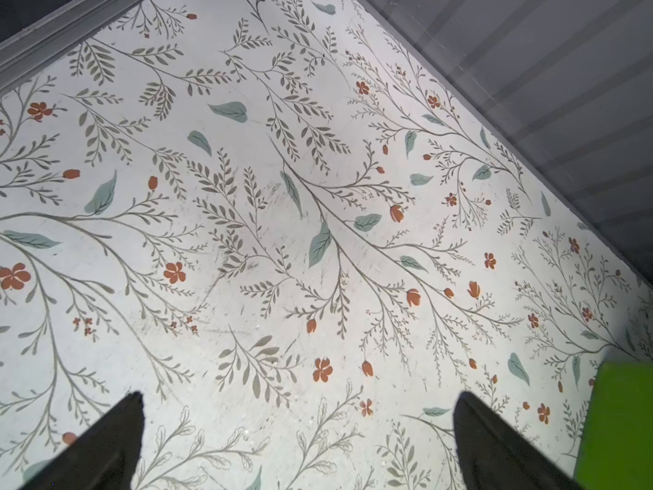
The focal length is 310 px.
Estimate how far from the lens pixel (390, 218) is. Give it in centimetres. 30.1 cm
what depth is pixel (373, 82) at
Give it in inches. 13.0 in
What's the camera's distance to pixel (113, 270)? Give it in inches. 7.6 in
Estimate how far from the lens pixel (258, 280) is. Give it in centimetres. 23.5 cm
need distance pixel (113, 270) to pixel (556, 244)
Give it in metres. 0.456 m
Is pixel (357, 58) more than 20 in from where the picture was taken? no
